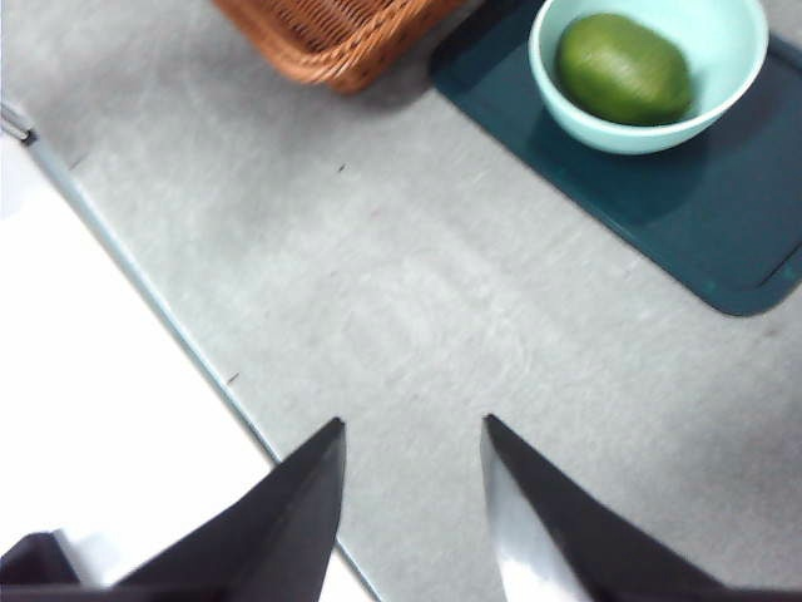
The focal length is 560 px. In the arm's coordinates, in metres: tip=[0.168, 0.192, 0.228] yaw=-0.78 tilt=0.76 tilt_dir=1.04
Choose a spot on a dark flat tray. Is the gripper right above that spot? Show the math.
Dark flat tray: at (702, 225)
Spot straight below the gripper: (494, 483)
Gap right in the image ≈ 0.125 m
Gap up in the image ≈ 0.142 m
Image right, in the arm's axes = (cos(yaw), sin(yaw)) = (cos(-0.78), sin(-0.78)) = (0.711, -0.703)
Image up, in the arm's axes = (-sin(yaw), cos(yaw)) = (0.703, 0.711)
Move = gap right × image right + gap up × image up = 0.125 × (0.711, -0.703) + 0.142 × (0.703, 0.711) = (0.189, 0.013) m
Goal = tip + move = (0.168, 0.192) + (0.189, 0.013) = (0.357, 0.205) m
Length of the move = √(0.189² + 0.013²) = 0.189 m
Lined up (within 0.02 m)? 0.189 ≥ 0.02, so no
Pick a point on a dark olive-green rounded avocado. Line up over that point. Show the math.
Dark olive-green rounded avocado: at (624, 67)
Spot straight below the gripper: (494, 483)
Gap right in the image ≈ 0.085 m
Gap up in the image ≈ 0.218 m
Image right, in the arm's axes = (cos(yaw), sin(yaw)) = (cos(-0.78), sin(-0.78)) = (0.711, -0.703)
Image up, in the arm's axes = (-sin(yaw), cos(yaw)) = (0.703, 0.711)
Move = gap right × image right + gap up × image up = 0.085 × (0.711, -0.703) + 0.218 × (0.703, 0.711) = (0.214, 0.095) m
Goal = tip + move = (0.168, 0.192) + (0.214, 0.095) = (0.382, 0.287) m
Length of the move = √(0.214² + 0.095²) = 0.234 m
Already lined up (within 0.02 m)? 0.234 ≥ 0.02, so no
